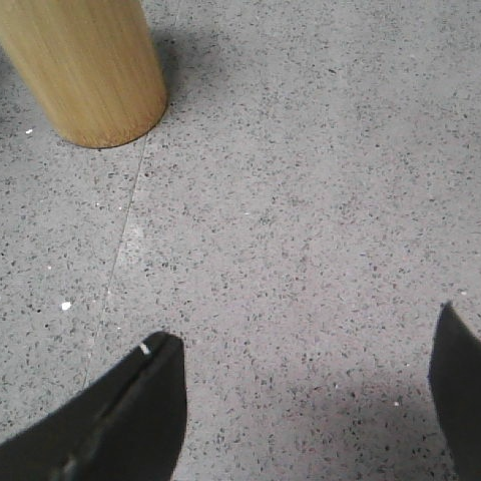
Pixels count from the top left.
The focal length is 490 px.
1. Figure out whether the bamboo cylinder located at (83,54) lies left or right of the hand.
left
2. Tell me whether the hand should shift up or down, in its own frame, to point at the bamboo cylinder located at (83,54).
up
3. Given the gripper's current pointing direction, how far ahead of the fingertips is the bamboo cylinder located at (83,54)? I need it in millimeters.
180
